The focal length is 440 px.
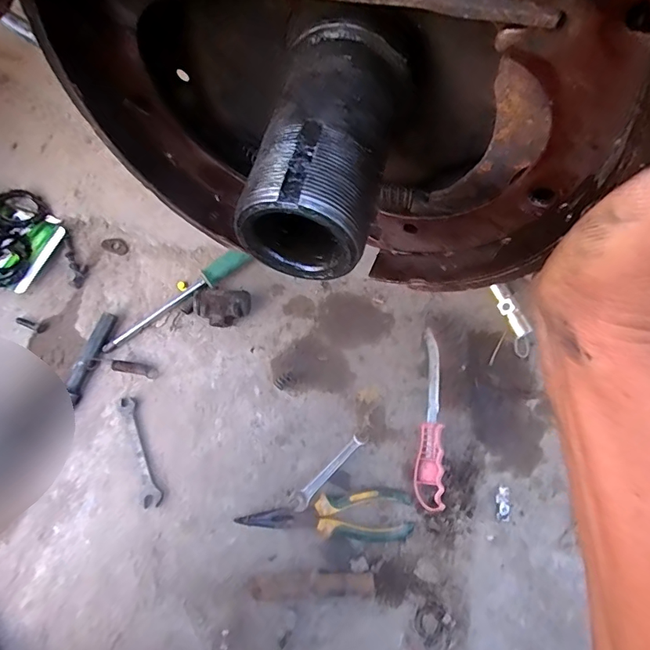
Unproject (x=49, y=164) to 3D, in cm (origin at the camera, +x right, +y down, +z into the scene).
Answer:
(-40.6, -23.7, 65.6)

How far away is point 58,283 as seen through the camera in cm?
59.9

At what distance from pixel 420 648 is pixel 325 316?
1.268 feet

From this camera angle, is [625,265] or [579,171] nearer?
[625,265]

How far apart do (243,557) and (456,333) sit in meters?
0.358

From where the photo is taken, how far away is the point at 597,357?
0.158 m

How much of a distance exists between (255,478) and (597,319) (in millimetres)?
444

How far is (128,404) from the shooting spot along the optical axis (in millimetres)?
545

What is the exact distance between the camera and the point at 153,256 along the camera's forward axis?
2.024 feet

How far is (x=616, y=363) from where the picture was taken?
0.154 metres

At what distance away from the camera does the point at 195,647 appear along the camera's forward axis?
46.5 centimetres

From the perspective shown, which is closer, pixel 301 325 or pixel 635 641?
pixel 635 641

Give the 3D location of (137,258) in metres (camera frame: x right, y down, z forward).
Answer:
(-0.259, -0.091, 0.614)

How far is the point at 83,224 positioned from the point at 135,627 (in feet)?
1.677

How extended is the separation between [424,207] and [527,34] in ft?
0.309

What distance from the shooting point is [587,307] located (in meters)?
0.156

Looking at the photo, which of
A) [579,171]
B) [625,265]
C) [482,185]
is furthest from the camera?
[482,185]

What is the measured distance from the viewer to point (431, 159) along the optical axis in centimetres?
22.6

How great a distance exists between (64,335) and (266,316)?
0.865ft

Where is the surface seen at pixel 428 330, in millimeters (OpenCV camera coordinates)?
(134, 8, 575)

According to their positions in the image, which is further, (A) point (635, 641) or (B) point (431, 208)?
(B) point (431, 208)

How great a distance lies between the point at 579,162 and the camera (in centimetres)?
16.4

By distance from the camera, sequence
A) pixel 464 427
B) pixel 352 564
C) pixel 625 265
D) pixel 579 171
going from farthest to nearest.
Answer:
pixel 464 427 → pixel 352 564 → pixel 579 171 → pixel 625 265
